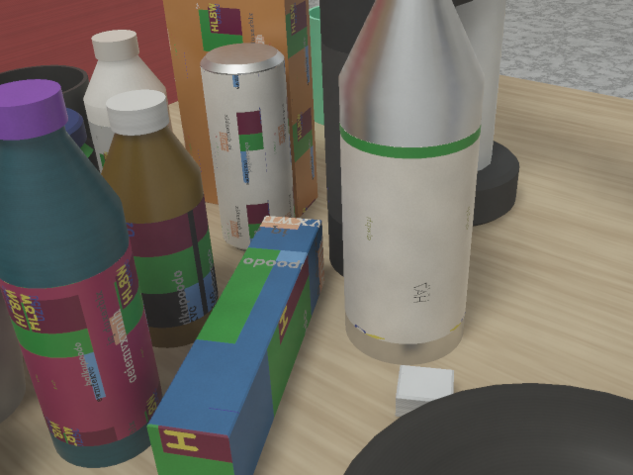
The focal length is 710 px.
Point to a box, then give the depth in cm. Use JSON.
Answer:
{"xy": [242, 356], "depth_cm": 33.0}

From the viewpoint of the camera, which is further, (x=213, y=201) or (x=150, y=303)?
(x=213, y=201)

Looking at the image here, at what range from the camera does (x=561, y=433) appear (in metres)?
0.326

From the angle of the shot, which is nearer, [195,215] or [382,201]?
[382,201]

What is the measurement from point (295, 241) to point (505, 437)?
161 millimetres

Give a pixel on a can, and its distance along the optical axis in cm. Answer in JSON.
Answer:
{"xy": [248, 137], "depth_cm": 44.4}

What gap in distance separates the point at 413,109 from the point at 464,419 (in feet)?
0.475

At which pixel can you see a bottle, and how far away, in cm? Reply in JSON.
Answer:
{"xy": [162, 217], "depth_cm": 36.7}

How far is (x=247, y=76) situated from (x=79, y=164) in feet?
0.548

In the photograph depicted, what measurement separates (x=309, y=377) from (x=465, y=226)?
0.384 ft

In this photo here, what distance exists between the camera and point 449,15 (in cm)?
31.2

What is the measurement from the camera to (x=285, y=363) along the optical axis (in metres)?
0.373

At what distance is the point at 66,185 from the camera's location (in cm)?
27.5

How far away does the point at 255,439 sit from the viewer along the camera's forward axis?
1.076 ft

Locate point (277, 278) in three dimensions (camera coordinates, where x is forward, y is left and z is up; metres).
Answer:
(0.383, 0.021, -0.022)

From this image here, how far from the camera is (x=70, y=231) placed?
0.276 meters

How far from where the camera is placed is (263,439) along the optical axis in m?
0.342

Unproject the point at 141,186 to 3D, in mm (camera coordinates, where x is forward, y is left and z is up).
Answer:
(359, 89, 26)

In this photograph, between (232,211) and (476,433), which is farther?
(232,211)

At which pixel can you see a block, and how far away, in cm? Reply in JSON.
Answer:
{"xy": [421, 387], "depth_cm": 35.3}

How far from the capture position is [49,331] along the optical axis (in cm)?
29.3
